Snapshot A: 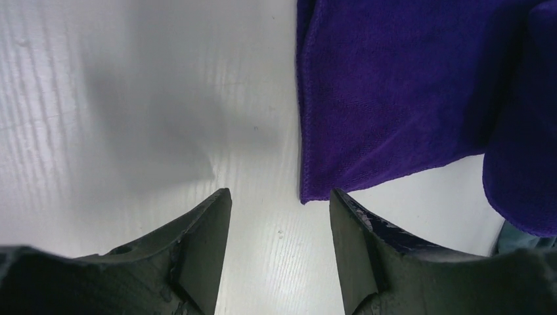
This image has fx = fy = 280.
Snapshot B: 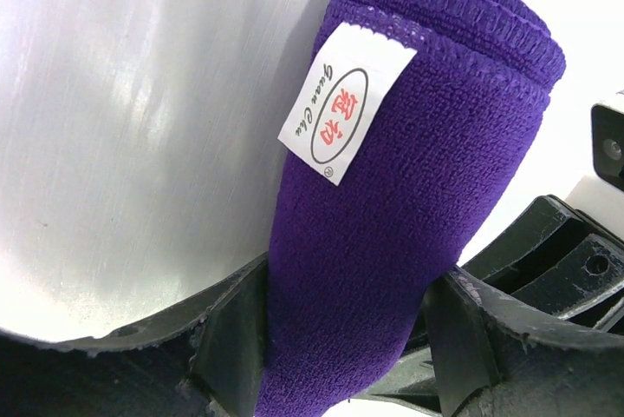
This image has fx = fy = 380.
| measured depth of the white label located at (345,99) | 0.09 m |
